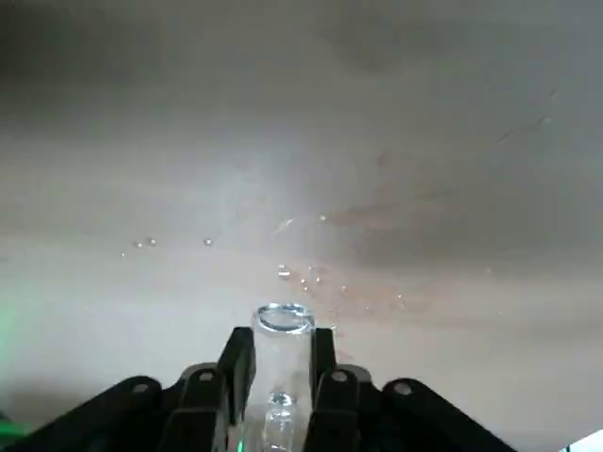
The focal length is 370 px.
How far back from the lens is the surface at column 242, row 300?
roughly 30.6 cm
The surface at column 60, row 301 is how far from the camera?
roughly 33.5 cm
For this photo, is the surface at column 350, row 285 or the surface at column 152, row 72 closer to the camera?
the surface at column 152, row 72
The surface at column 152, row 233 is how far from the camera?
roughly 25.7 cm
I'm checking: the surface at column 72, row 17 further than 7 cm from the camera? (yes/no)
yes
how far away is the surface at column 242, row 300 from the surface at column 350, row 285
roughly 9.3 cm
